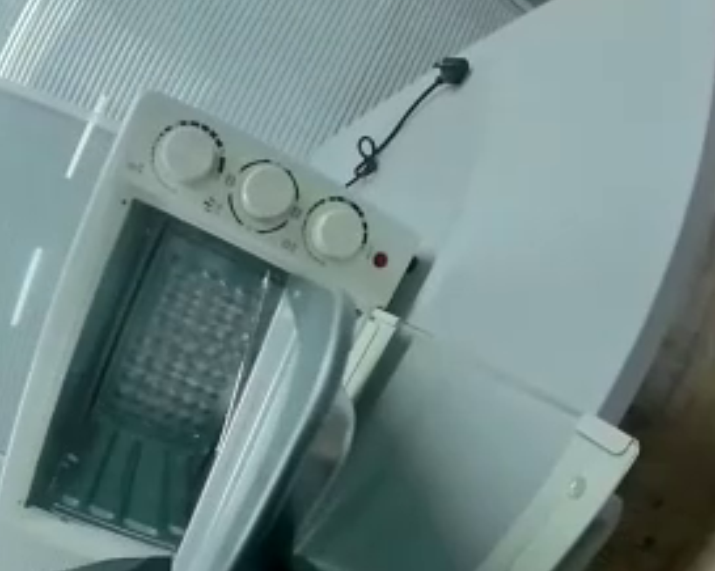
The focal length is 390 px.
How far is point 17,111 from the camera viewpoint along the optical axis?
0.770m

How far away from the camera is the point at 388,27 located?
1.136m

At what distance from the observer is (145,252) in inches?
17.19

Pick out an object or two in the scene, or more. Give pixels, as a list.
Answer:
- tray (260, 464)

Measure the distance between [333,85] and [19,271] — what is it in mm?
1006

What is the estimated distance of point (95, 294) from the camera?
10.14 inches

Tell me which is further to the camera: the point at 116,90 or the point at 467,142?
the point at 116,90

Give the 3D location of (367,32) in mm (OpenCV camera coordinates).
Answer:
(65, -723, 1113)

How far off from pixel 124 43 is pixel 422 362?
3.598 feet

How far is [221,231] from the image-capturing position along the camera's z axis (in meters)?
0.282

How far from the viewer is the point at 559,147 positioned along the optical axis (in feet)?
0.914

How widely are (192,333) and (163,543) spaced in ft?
0.923

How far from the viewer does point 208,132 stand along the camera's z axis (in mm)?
264

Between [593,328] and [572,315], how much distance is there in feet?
0.053

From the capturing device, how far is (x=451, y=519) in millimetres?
198

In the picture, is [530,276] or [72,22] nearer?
[530,276]

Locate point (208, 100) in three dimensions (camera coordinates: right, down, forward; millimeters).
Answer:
(-359, -498, 970)
